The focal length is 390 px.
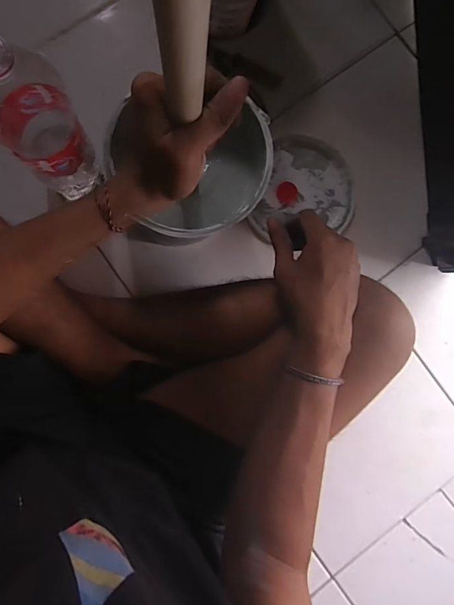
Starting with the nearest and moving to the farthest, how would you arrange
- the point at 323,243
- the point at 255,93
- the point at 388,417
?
the point at 323,243 → the point at 255,93 → the point at 388,417

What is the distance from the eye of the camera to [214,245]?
1.908 feet

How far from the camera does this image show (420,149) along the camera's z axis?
2.057 ft

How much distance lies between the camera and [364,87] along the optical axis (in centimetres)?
60.9

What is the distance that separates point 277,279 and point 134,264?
238 millimetres

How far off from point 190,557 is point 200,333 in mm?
207

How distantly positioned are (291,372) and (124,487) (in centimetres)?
19.1

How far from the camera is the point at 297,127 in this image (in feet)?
1.918

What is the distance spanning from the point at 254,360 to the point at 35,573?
0.264m

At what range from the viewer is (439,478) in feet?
2.218

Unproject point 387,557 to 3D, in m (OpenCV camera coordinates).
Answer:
(0.219, 0.354, 0.666)

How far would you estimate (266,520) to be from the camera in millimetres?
401

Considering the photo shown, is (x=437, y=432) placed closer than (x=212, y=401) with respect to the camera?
No

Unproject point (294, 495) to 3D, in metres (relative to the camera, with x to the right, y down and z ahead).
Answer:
(0.055, 0.166, 0.394)

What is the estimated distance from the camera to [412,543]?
2.205 feet

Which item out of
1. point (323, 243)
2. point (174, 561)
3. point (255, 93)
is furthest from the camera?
point (255, 93)

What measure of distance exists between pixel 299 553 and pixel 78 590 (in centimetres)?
22.3

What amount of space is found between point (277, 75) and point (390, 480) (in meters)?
0.627

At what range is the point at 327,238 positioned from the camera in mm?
393

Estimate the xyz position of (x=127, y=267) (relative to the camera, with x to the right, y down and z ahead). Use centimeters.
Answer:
(-15.1, -5.8, 56.2)

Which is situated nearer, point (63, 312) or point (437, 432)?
point (63, 312)

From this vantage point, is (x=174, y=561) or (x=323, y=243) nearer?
(x=174, y=561)

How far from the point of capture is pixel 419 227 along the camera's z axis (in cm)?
64.7
